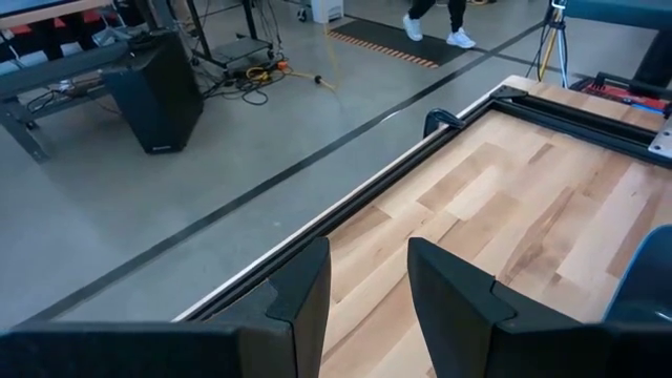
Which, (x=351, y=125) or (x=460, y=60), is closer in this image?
(x=351, y=125)

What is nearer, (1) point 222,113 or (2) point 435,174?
(2) point 435,174

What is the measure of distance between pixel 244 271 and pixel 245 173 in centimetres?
167.9

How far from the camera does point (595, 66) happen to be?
2464mm

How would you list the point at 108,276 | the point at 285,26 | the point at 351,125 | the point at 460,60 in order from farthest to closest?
1. the point at 285,26
2. the point at 460,60
3. the point at 351,125
4. the point at 108,276

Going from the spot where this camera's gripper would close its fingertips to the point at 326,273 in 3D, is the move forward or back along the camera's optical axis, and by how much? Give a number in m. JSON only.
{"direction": "back", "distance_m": 0.019}

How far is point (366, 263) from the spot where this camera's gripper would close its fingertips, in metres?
0.387

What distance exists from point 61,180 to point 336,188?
1846mm

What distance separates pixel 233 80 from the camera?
3.076m

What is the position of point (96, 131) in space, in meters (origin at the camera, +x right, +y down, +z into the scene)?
(-1.897, -0.474, 2.633)

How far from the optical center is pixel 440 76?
2.754m

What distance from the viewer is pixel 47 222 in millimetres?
1937

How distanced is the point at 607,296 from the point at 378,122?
2032 mm

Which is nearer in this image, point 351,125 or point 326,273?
point 326,273

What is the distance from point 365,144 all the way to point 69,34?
2381 mm

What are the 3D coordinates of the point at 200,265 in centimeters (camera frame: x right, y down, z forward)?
(-65.7, 34.4, 160.3)

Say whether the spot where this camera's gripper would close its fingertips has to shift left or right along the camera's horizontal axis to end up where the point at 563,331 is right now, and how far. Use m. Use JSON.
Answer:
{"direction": "right", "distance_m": 0.018}

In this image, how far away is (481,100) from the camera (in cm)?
74.7

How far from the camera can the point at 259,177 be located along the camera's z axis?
6.683 ft

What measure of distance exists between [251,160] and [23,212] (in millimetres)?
1378

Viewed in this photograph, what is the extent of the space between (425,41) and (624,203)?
10.428 ft

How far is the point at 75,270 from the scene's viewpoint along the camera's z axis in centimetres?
165.8

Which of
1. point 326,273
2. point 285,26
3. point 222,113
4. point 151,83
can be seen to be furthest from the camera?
point 285,26

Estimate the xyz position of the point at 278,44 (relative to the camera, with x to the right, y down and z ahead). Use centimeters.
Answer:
(-61.5, -151.0, 346.5)

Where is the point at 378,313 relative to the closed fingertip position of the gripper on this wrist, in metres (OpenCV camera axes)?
(0.040, 0.134, 0.321)

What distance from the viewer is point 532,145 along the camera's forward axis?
0.642m

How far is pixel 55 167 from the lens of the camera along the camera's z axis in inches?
91.65
